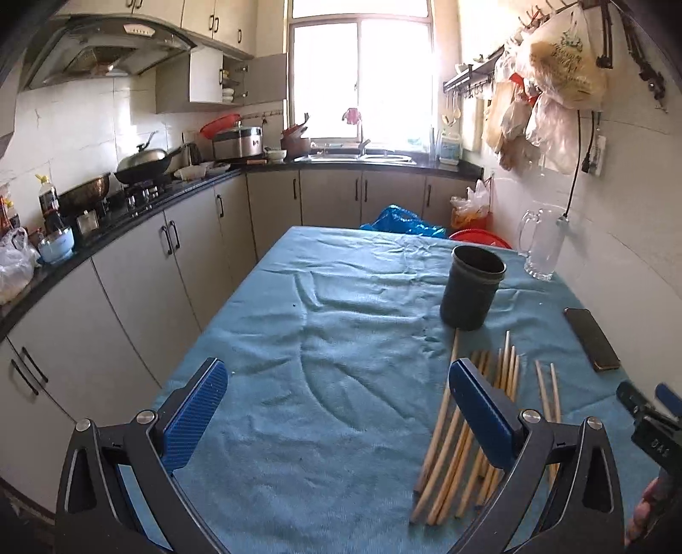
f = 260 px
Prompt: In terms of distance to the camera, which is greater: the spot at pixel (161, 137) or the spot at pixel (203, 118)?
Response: The spot at pixel (203, 118) sits farther back.

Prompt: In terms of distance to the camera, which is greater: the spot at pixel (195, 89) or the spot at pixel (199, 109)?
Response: The spot at pixel (199, 109) sits farther back.

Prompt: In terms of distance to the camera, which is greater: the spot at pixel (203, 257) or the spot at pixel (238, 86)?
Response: The spot at pixel (238, 86) sits farther back.

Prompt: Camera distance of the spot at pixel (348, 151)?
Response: The spot at pixel (348, 151) sits about 6ft away.

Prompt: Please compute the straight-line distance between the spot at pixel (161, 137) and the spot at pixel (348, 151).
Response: Close to 4ft.

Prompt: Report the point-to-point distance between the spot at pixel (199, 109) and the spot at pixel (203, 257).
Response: About 4ft apart.

